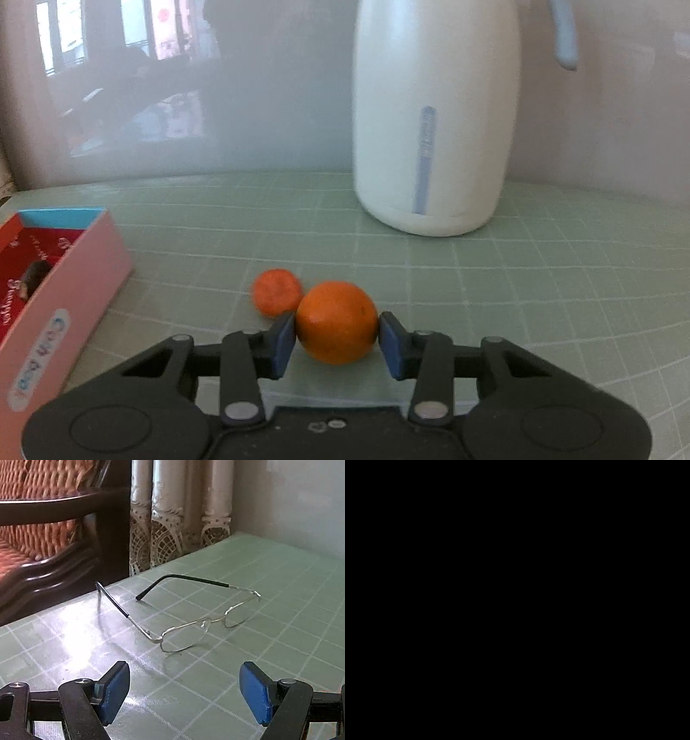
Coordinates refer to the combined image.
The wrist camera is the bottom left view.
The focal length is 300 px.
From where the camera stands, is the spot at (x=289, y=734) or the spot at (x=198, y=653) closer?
the spot at (x=289, y=734)
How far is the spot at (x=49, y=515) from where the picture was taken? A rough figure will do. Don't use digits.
twenty-one inches
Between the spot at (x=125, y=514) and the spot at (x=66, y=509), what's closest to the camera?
the spot at (x=66, y=509)
